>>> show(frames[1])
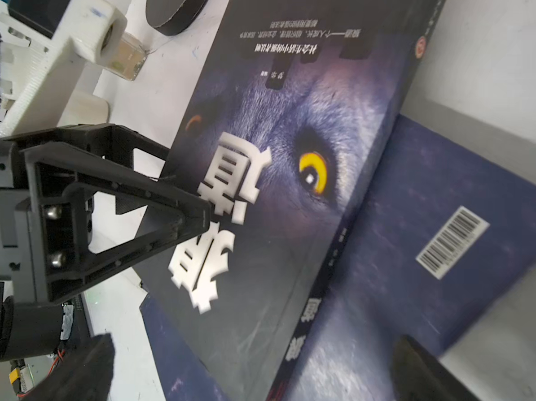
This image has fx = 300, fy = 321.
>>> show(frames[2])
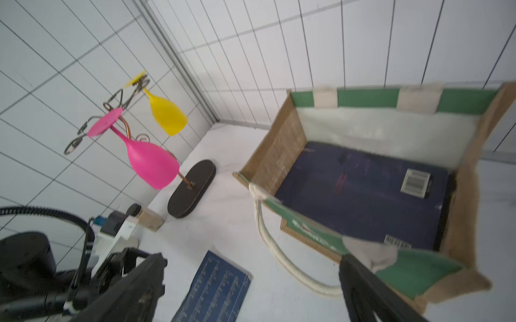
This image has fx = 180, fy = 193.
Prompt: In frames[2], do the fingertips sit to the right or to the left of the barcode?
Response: left

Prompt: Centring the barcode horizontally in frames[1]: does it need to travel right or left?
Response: left

